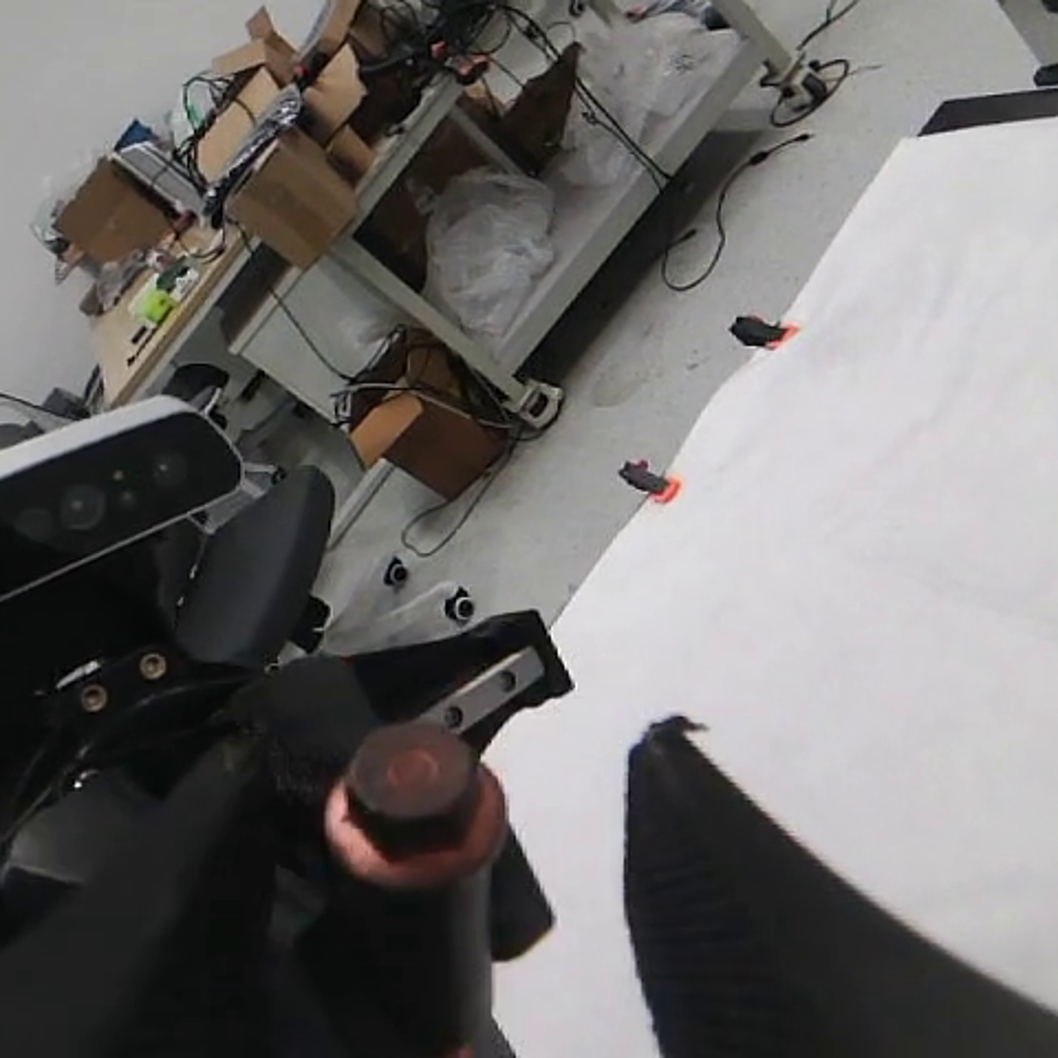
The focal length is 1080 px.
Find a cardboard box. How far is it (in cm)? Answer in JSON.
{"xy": [292, 203], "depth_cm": 228.7}
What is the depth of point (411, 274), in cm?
297.8
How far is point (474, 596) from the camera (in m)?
2.400
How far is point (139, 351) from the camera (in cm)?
289.3
